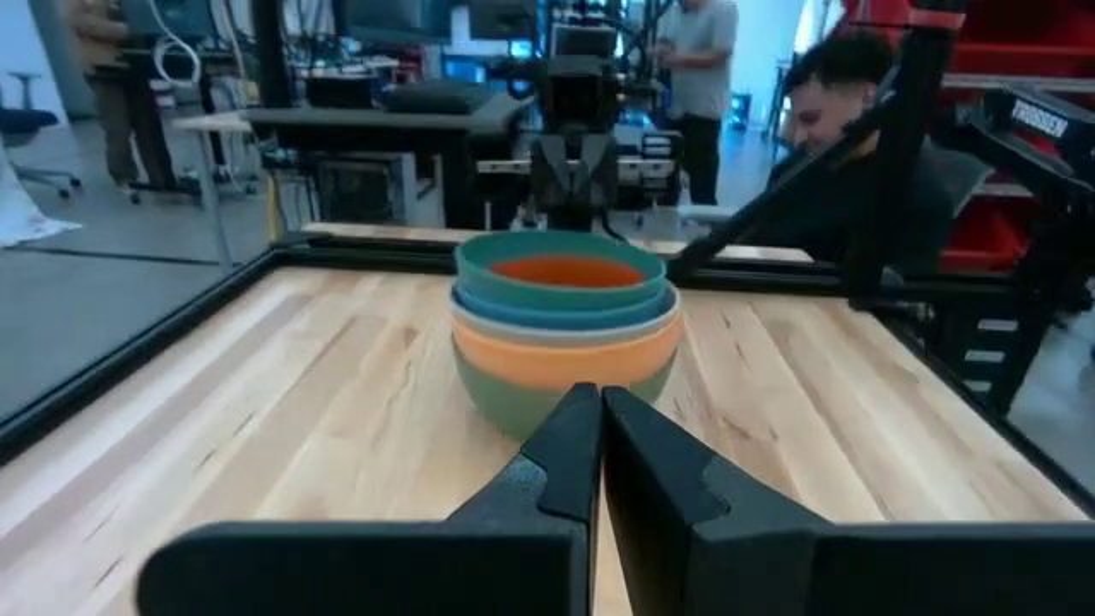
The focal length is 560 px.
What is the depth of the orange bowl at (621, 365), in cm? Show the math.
True size ≈ 14.4 cm
Opposite edges: (465, 355), (675, 350)
Size in pixels = √((675 − 465)² + (355 − 350)²) = 210 px
Depth = focal length × true size ÷ size in pixels = 560 × 14.4 ÷ 210 = 38.4 cm
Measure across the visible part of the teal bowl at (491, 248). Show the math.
True size ≈ 14.5 cm
Opposite edges: (459, 270), (664, 270)
Size in pixels = 664 − 459 = 205 px
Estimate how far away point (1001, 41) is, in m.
1.884
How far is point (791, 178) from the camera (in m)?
0.629
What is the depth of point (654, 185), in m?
0.496
